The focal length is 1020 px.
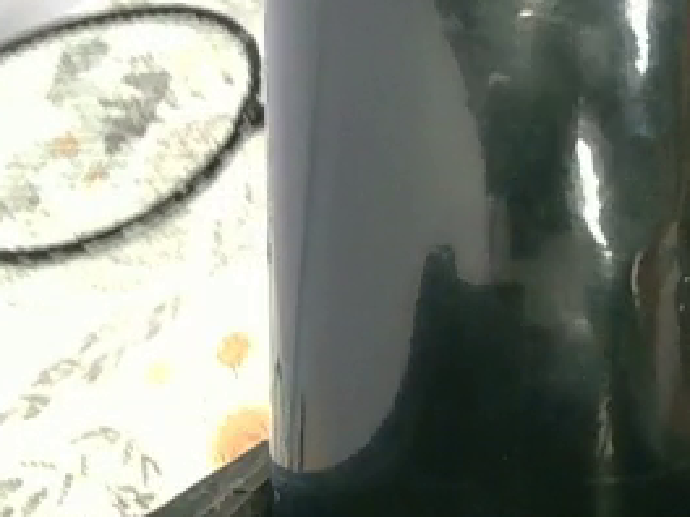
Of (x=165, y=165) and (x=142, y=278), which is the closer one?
(x=142, y=278)

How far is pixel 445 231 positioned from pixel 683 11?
0.098 ft

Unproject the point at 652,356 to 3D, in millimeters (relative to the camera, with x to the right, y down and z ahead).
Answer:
(29, 9, 95)

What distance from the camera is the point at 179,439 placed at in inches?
18.89

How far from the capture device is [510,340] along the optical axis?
0.096 m

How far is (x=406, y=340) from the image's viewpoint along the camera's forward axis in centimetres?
10.0

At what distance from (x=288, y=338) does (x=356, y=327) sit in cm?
1.2

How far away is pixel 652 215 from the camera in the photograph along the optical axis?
0.093m

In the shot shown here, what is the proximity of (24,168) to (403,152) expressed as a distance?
572 mm

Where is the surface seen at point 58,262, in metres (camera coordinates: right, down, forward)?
(-0.148, 0.003, 0.580)

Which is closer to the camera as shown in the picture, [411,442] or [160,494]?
[411,442]

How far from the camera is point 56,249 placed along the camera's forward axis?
580mm

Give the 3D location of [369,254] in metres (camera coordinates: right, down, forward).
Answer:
(0.003, 0.000, 0.102)

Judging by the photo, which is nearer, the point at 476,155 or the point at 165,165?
the point at 476,155

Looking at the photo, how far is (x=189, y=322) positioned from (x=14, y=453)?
0.100 meters

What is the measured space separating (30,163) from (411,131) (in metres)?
0.575

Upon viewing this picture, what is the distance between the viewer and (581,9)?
9.1cm

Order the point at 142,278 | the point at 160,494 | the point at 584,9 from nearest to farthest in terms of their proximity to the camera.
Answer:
the point at 584,9 < the point at 160,494 < the point at 142,278

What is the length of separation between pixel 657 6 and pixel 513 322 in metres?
0.032

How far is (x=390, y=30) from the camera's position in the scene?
97mm

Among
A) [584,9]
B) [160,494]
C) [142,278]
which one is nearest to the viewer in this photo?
[584,9]

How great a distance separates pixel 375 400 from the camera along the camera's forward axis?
0.103m

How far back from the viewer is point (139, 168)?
23.87 inches
